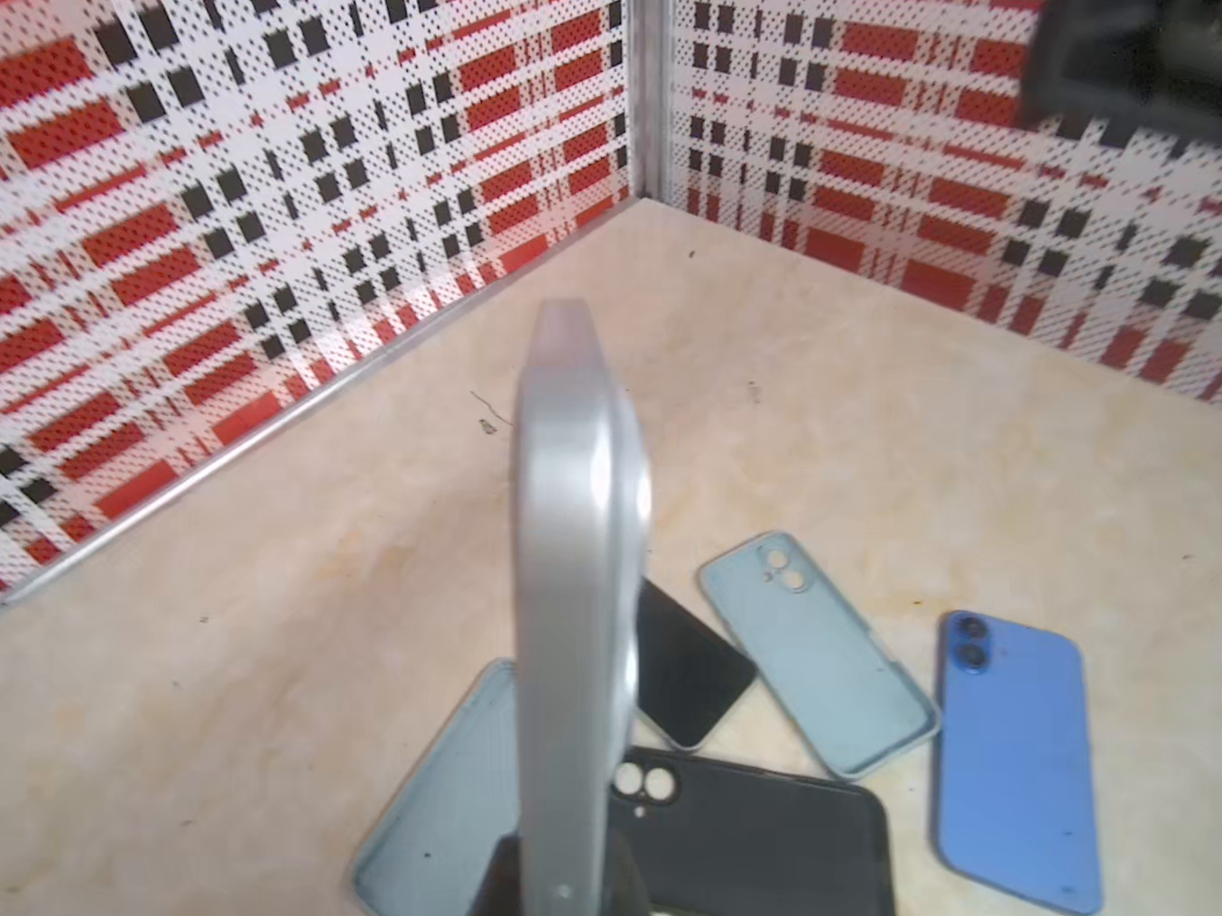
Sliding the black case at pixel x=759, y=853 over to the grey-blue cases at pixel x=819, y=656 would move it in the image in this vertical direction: up.
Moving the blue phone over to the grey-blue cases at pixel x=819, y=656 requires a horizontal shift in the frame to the left.
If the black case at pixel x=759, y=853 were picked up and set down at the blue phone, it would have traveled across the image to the right.
